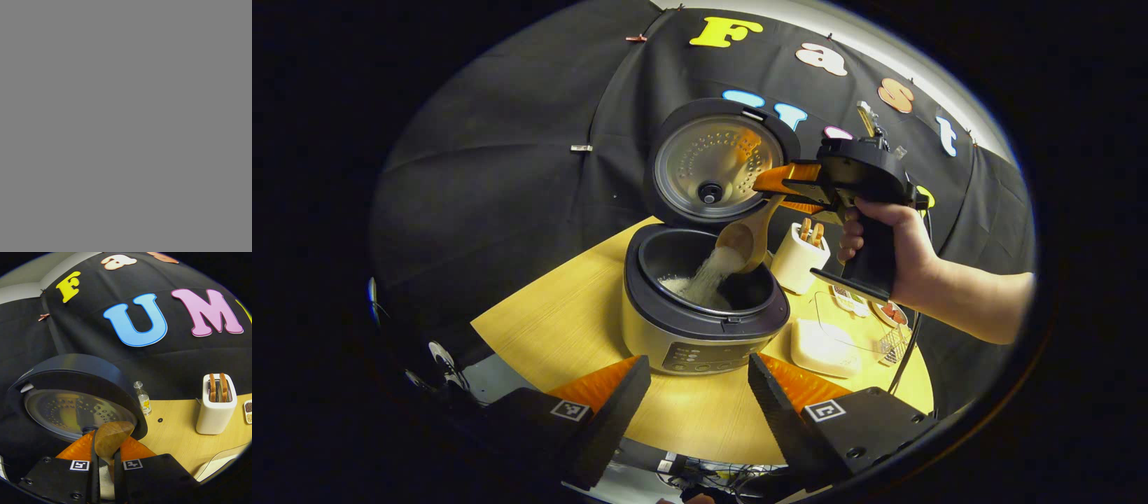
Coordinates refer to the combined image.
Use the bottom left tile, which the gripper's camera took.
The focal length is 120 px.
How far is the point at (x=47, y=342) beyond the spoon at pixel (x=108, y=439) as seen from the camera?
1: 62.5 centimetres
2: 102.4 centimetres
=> 1
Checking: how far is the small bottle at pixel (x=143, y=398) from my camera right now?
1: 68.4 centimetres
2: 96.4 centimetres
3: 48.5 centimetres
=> 3
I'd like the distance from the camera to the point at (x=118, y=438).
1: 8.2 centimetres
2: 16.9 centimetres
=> 1
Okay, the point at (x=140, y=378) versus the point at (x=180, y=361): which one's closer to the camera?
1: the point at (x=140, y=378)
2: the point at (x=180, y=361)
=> 2
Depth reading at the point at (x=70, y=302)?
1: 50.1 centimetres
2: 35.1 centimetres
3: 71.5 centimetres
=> 1
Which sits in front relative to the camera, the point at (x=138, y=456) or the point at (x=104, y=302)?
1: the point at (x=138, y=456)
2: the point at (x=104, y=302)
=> 1
